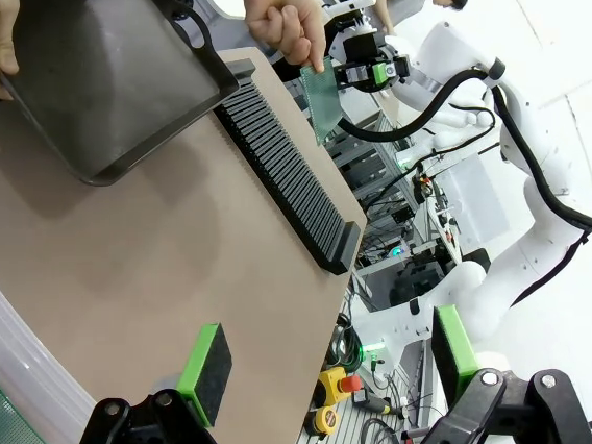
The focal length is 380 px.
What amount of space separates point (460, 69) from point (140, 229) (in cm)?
57.5

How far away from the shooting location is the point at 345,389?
77.5 cm

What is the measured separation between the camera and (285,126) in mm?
885

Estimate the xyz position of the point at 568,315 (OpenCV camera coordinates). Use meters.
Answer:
(2.469, 0.852, 2.730)

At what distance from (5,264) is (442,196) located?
2.727m

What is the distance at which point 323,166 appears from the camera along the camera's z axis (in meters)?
0.983

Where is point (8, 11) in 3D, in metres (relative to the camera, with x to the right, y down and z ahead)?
(-0.264, -0.193, 0.235)

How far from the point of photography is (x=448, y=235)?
2547 millimetres

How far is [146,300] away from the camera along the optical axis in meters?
0.407

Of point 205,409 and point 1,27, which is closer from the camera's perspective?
point 205,409

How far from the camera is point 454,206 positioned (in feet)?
8.290

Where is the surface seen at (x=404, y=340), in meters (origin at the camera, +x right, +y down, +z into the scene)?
(0.291, 0.317, 0.951)

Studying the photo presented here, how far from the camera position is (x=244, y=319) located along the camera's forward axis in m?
0.529

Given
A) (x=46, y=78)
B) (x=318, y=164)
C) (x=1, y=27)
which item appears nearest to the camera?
(x=1, y=27)

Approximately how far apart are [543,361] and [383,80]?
3.293 metres

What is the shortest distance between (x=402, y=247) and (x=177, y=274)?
8.562 feet

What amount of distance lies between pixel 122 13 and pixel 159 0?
10.0cm

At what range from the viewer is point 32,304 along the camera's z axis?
29.1cm

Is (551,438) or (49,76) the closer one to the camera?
(551,438)

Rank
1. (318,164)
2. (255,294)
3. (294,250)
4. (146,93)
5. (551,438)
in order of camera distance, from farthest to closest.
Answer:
(318,164)
(294,250)
(255,294)
(146,93)
(551,438)

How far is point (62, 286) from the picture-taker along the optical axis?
325 millimetres

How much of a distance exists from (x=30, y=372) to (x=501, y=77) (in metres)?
0.739

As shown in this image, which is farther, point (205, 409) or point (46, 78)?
point (46, 78)
